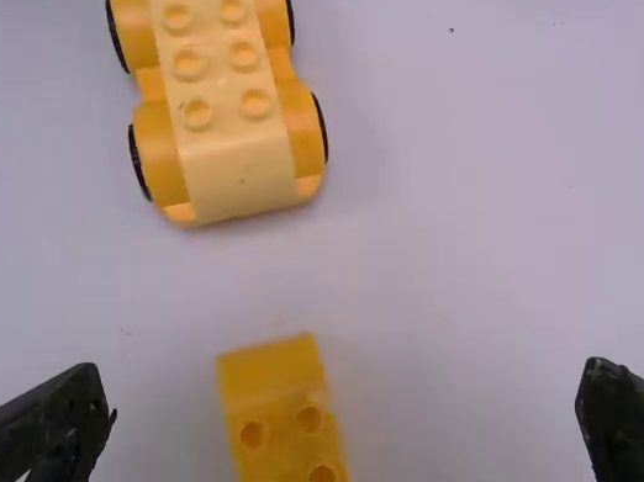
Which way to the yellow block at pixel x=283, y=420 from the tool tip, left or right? left
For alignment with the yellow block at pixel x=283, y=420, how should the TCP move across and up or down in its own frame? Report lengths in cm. 1.7 centimetres to the left, then 4.0 centimetres down
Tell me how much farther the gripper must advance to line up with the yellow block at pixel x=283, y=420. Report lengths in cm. about 2.7 centimetres
